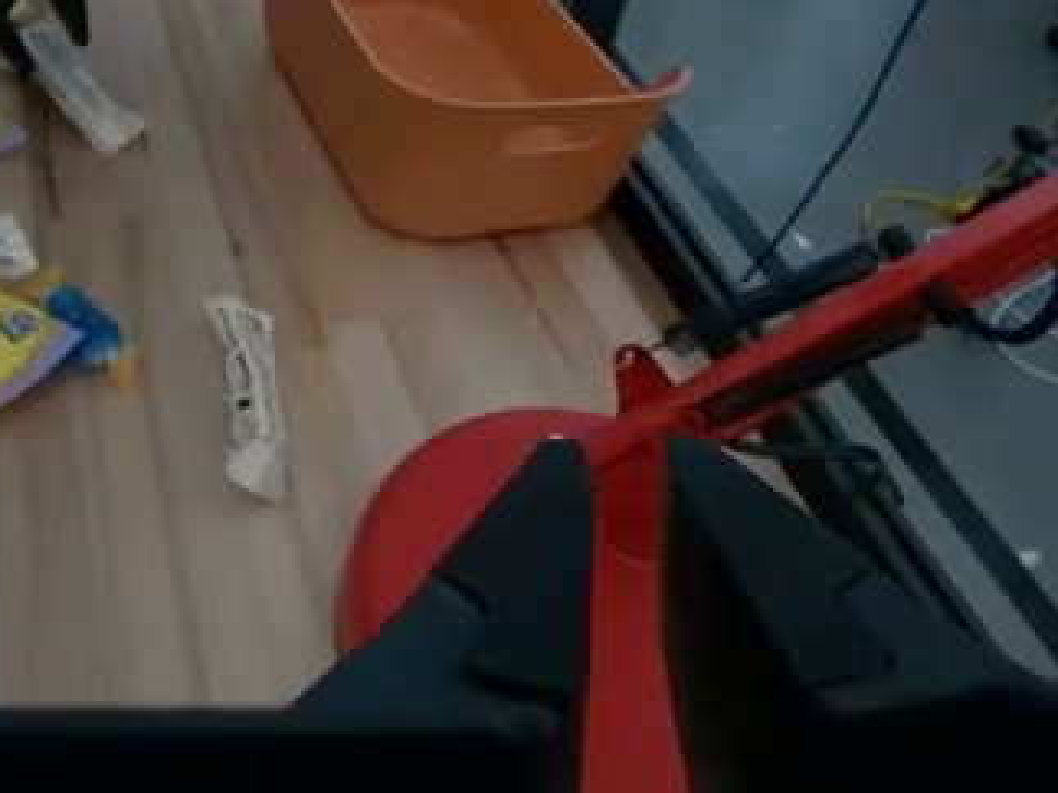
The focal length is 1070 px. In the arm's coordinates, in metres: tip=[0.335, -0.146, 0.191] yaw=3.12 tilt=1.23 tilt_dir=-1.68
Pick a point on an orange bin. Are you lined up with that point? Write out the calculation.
Orange bin: at (479, 116)
Where the gripper would land if it went straight down: below the image
Gap right in the image ≈ 0.012 m
Gap up in the image ≈ 0.272 m
Image right, in the arm's axes = (cos(yaw), sin(yaw)) = (cos(3.12), sin(3.12)) = (-1.000, 0.022)
Image up, in the arm's axes = (-sin(yaw), cos(yaw)) = (-0.022, -1.000)
Move = gap right × image right + gap up × image up = 0.012 × (-1.000, 0.022) + 0.272 × (-0.022, -1.000) = (-0.018, -0.272) m
Target = tip + move = (0.335, -0.146) + (-0.018, -0.272) = (0.317, -0.418) m
Length of the move = √((-0.018)² + (-0.272)²) = 0.273 m
Lined up (within 0.02 m)? 0.273 ≥ 0.02, so no
